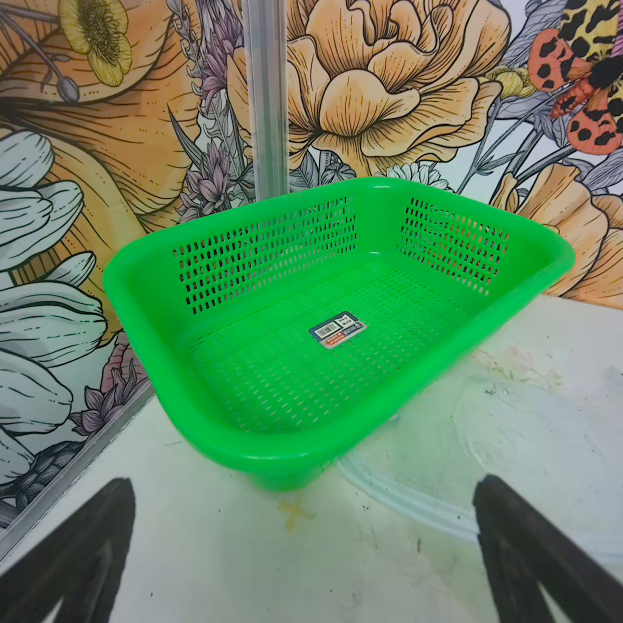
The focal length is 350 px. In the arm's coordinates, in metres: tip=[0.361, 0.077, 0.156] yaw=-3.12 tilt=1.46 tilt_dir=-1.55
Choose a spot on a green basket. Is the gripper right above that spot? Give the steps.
Green basket: pixel (226, 290)
Where the gripper would land: below the image
Gap right in the image ≈ -0.081 m
Gap up in the image ≈ 0.276 m
Image right, in the arm's axes = (cos(yaw), sin(yaw)) = (cos(-3.12), sin(-3.12)) = (-1.000, -0.022)
Image up, in the arm's axes = (-sin(yaw), cos(yaw)) = (0.022, -1.000)
Move = gap right × image right + gap up × image up = -0.081 × (-1.000, -0.022) + 0.276 × (0.022, -1.000) = (0.087, -0.274) m
Target = tip + move = (0.361, 0.077) + (0.087, -0.274) = (0.448, -0.197) m
Length of the move = √(0.087² + (-0.274)²) = 0.287 m
Lined up (within 0.02 m)? 0.287 ≥ 0.02, so no
